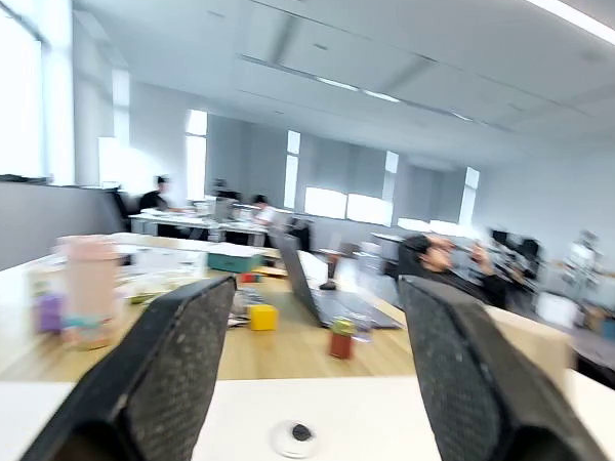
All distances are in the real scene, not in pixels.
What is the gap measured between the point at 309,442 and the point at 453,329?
34.3 centimetres

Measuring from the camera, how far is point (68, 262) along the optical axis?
0.460 m

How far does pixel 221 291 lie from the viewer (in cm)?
9.0

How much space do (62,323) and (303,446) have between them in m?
0.455

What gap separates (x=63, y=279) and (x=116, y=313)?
0.305 ft

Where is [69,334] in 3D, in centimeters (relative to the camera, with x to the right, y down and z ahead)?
(-36.4, 15.9, 46.5)

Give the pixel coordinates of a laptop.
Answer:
(316, 293)

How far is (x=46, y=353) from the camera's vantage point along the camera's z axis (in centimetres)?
44.9

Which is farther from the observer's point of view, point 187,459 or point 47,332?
point 47,332

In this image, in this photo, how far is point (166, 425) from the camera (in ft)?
0.191

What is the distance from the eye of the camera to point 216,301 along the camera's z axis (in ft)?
0.281

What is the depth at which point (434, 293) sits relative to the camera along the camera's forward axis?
0.076 metres

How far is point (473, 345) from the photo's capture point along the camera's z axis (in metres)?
0.059

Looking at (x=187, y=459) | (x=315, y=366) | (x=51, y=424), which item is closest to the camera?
(x=51, y=424)

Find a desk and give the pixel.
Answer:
[281, 357]

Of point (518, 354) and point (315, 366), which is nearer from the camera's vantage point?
point (518, 354)

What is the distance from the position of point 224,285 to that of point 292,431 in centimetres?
32.9

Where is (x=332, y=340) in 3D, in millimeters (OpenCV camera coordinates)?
(46, 200, 548)

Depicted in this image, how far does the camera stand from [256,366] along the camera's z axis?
1.582 ft
